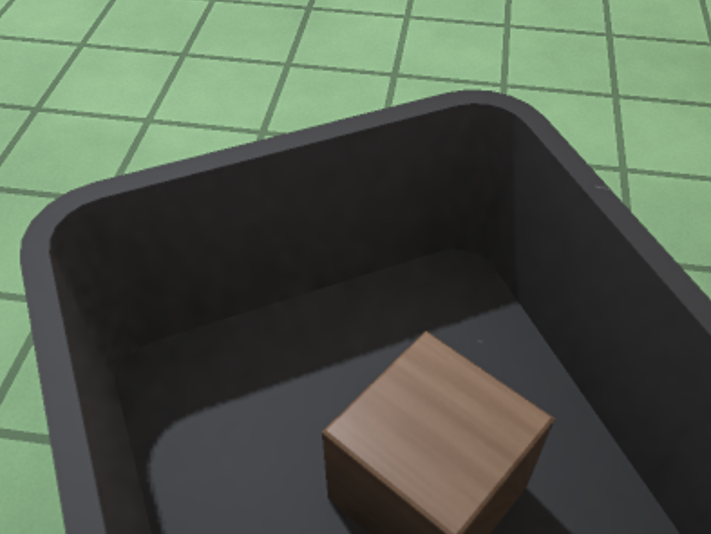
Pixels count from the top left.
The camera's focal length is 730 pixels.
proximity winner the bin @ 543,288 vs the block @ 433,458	The block.
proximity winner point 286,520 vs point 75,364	Point 75,364.
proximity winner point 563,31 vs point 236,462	Point 236,462.
